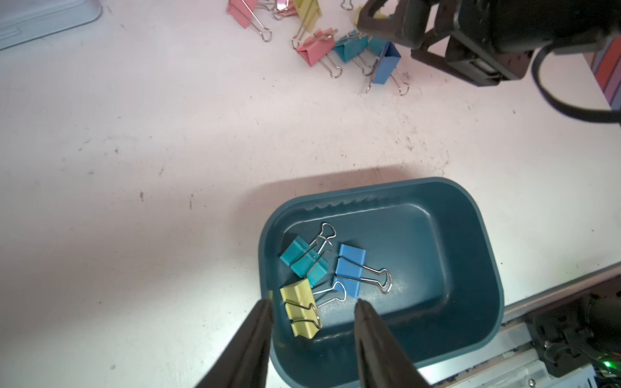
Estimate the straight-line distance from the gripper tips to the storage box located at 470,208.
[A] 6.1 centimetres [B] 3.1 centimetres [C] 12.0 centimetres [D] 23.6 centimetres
[D]
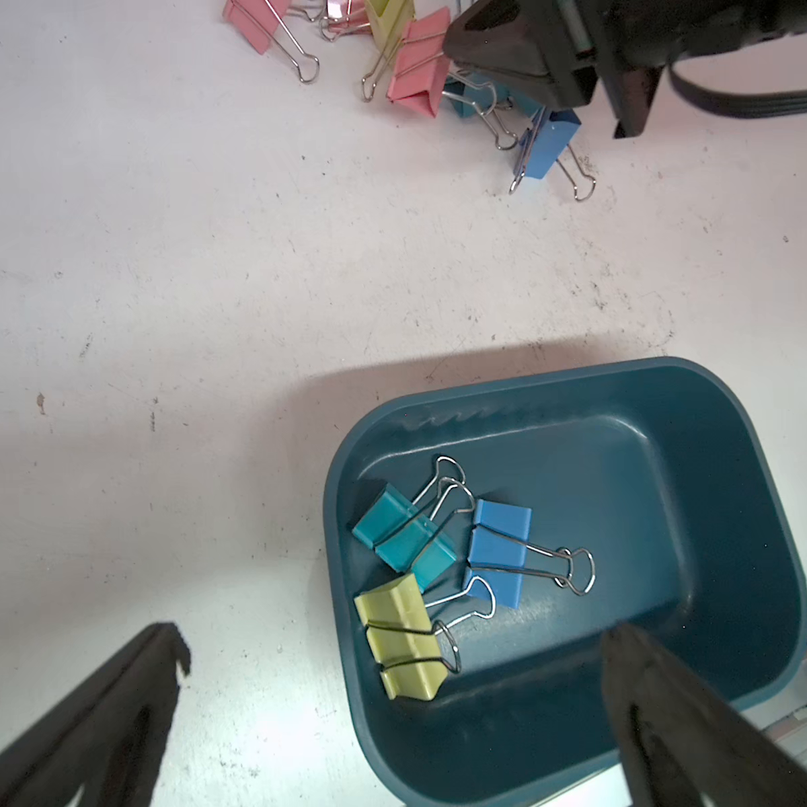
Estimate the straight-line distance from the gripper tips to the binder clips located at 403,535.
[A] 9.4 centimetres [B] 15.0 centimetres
[B]
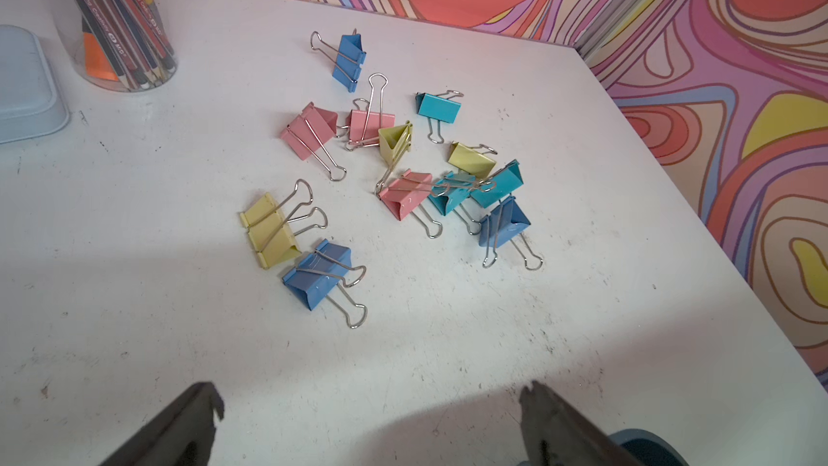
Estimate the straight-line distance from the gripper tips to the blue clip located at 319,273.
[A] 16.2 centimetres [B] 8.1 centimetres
[A]
